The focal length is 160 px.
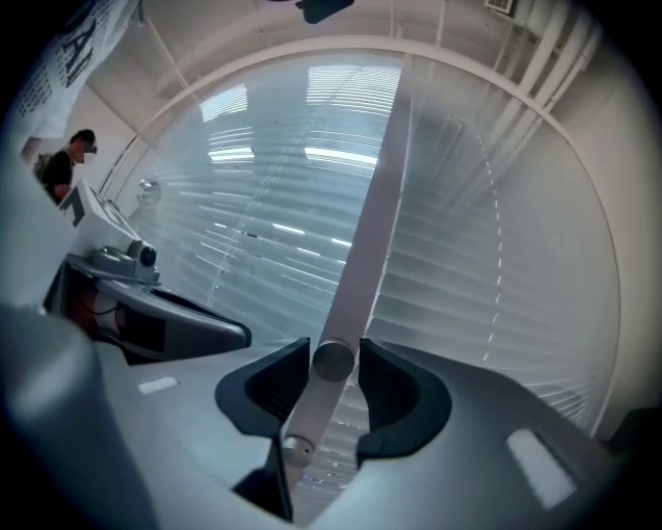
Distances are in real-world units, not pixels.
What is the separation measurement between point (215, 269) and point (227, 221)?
70mm

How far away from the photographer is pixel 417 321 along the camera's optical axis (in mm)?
139

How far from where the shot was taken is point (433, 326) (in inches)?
5.36

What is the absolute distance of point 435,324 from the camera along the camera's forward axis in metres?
0.14

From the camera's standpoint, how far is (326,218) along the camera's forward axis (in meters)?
0.18

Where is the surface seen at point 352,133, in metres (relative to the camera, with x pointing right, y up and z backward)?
(0.035, 0.213, -0.208)

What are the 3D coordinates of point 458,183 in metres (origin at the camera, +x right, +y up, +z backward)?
(0.178, 0.113, -0.167)

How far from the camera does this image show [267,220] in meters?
0.19

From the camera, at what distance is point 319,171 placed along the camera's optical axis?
0.651 feet

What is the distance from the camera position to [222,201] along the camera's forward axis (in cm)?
20.6

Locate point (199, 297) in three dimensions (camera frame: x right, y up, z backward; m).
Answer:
(-0.180, -0.045, -0.176)

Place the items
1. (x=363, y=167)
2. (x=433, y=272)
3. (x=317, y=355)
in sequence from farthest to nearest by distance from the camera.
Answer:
1. (x=363, y=167)
2. (x=433, y=272)
3. (x=317, y=355)

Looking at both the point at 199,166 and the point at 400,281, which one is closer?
the point at 400,281

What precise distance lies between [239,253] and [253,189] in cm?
9.8

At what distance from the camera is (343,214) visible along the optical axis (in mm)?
180

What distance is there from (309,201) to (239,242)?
0.11 metres

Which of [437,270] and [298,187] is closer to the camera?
[437,270]

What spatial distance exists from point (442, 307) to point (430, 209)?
11.2cm

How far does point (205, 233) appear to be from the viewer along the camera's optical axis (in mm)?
197

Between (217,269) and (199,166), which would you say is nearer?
(217,269)

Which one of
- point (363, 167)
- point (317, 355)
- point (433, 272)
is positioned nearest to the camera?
point (317, 355)

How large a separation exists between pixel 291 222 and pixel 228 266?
0.326 ft

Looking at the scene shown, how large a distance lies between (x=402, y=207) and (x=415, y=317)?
0.12 m
